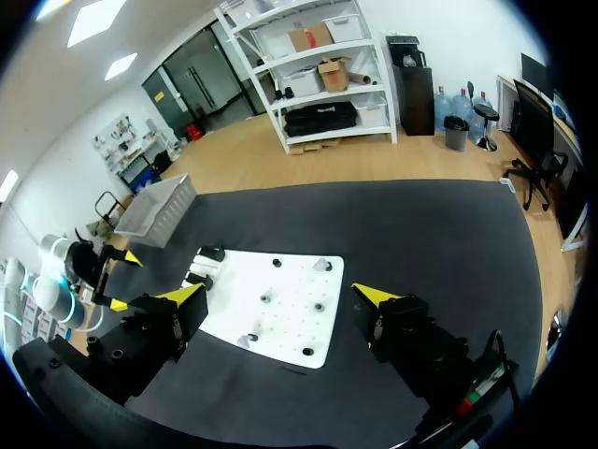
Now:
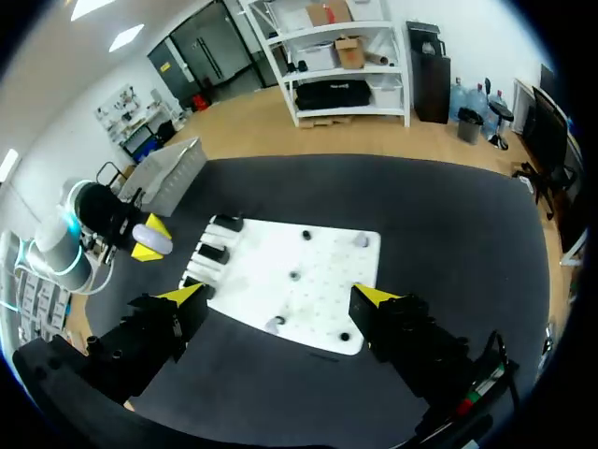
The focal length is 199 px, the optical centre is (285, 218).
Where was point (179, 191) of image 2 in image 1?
[171, 224]
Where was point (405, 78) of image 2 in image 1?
[388, 94]
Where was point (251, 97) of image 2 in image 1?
[243, 125]
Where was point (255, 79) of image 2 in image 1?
[246, 107]
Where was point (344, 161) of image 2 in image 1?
[314, 190]
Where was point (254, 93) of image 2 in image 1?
[246, 120]
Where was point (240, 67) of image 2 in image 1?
[231, 96]
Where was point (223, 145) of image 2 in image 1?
[218, 175]
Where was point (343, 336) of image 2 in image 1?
[308, 351]
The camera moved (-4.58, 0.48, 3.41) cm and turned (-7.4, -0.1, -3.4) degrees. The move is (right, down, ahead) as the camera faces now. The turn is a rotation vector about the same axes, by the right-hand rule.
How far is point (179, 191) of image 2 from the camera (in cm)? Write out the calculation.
Match in image 1: (171, 224)
Lens distortion: too large to triangulate
Depth ≈ 46.4 cm
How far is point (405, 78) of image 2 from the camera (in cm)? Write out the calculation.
Match in image 1: (388, 94)
Lens distortion: too large to triangulate
Depth ≈ 109.2 cm
